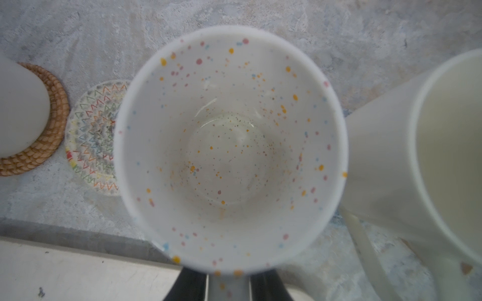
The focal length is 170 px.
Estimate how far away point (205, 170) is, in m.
0.148
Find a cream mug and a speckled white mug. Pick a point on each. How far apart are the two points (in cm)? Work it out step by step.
Cream mug: pixel (414, 186), depth ~ 6.1 cm
Speckled white mug: pixel (231, 140), depth ~ 15.0 cm
Difference across the image ~ 6.7 cm
Depth difference = 15.0 - 6.1 = 8.9 cm
Total distance = sqrt(difference across the image**2 + depth difference**2) = sqrt(6.7**2 + 8.9**2) = 11.1 cm
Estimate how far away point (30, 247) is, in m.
0.153
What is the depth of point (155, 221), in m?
0.064
